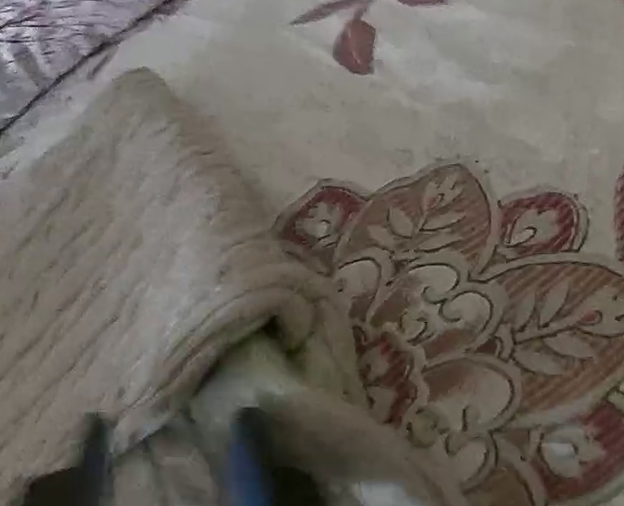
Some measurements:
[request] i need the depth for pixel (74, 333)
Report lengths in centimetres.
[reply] approx. 16.5 centimeters
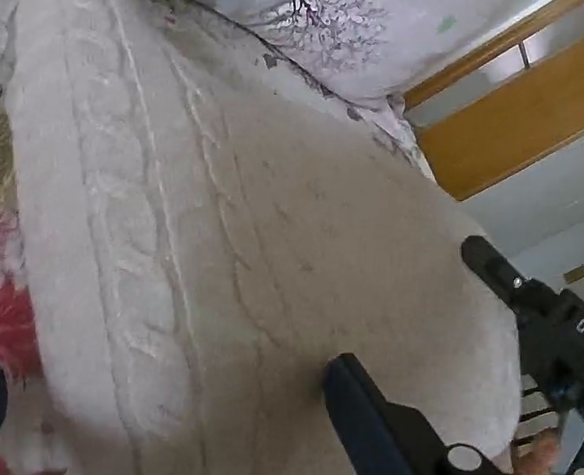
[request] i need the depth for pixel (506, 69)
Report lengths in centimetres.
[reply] approx. 153.4 centimeters
